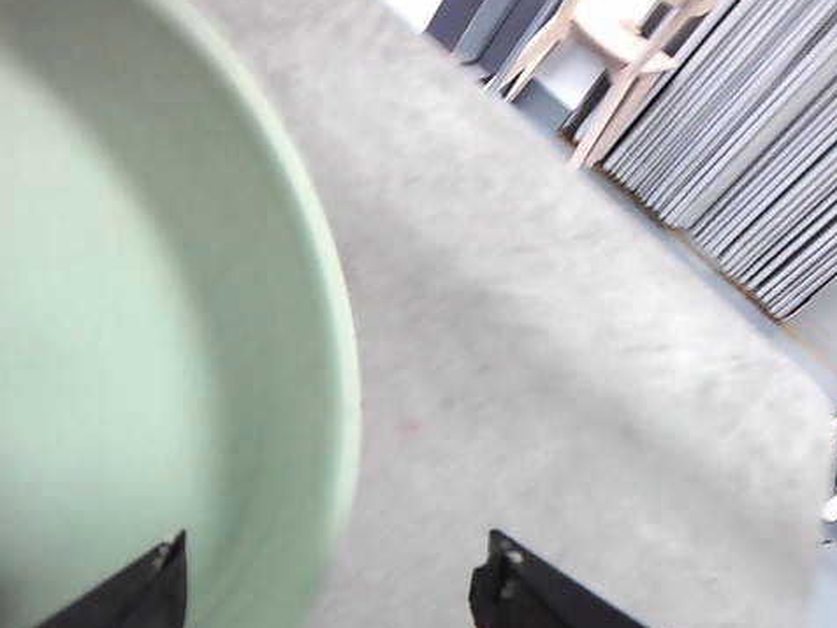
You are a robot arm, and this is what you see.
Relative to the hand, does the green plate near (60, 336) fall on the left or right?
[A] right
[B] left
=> B
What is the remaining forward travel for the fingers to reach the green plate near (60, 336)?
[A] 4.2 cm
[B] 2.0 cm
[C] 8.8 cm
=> C
